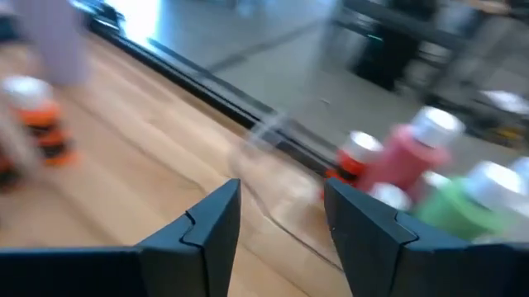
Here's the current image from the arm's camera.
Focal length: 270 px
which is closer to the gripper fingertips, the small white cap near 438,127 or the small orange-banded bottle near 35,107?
the small white cap
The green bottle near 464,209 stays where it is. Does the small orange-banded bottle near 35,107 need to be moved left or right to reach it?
right
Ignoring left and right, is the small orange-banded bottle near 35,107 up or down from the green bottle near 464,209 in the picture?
up
